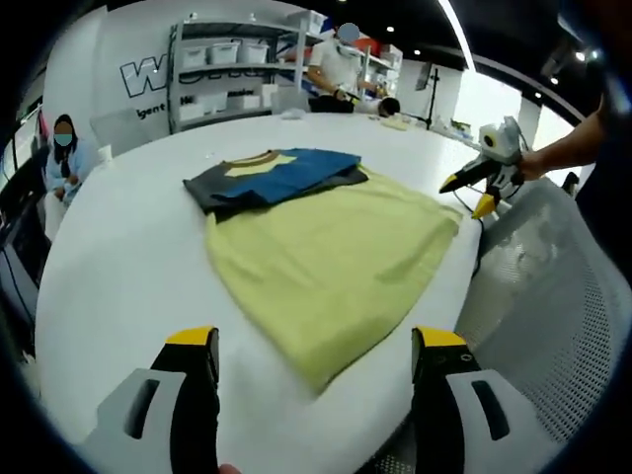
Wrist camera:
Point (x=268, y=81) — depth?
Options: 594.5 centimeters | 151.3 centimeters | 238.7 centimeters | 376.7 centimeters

238.7 centimeters

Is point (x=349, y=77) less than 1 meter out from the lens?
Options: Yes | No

No

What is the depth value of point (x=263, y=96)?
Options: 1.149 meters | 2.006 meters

2.006 meters

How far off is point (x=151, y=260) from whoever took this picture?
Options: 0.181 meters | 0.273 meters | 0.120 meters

0.181 meters

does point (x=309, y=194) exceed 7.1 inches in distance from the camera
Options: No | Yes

Yes

